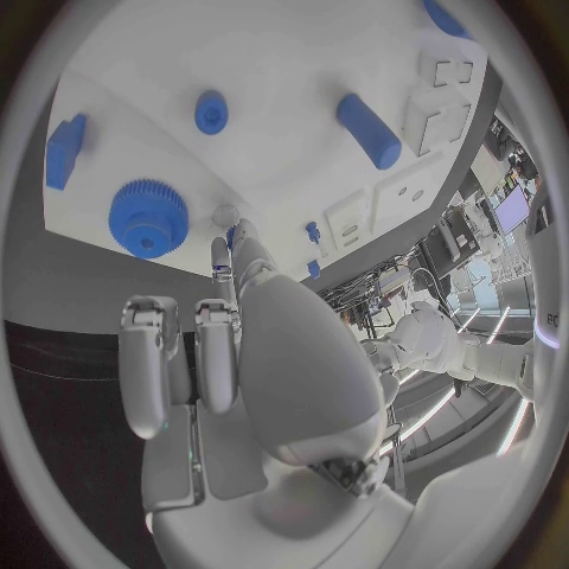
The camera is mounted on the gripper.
Operator: Say whether the blue gear at (147, 217) is located less than 7 in from the camera that shot this.
Robot: Yes
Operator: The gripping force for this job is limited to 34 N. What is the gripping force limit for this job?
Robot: The gripping force limit is 34 N.
Operator: Distance of the spot at pixel (142, 216) from camera < 1 in?
Robot: No
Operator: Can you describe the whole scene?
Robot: A silver-grey robot hand reaches toward a white work surface that holds several blue parts, including a toothed gear and a cylinder. In the background is an indoor space with a screen, equipment and bright strips of light. The view is rounded and distorted, as if through a wide-angle lens.
Operator: I'm checking: the round blue knob at (211, 113) further than 0.7 in from the camera?
Robot: Yes
Operator: From this vantage point, how far off is the blue cylinder at (368, 129)?
Robot: The distance between the lens and the blue cylinder at (368, 129) is 2.2 in.
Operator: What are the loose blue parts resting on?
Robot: A white work surface
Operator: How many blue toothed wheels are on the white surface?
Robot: One
